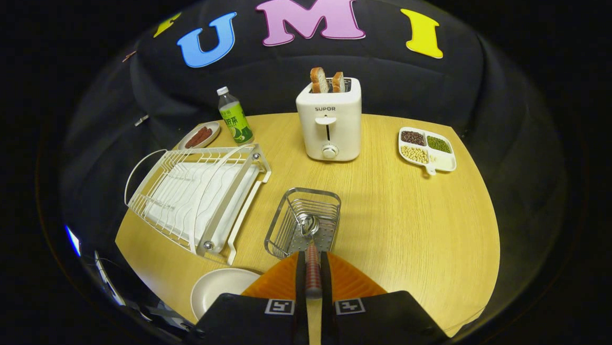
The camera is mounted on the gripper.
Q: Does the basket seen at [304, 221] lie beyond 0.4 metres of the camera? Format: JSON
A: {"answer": false}
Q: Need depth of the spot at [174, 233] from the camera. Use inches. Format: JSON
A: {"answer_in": 10.7}
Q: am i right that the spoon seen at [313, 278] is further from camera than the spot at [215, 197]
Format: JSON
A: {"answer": false}
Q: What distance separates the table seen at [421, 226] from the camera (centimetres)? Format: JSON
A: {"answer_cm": 22.3}
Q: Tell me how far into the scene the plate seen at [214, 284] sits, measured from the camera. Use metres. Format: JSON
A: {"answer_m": 0.189}
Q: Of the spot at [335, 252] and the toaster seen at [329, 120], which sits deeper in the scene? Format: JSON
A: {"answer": "toaster seen at [329, 120]"}
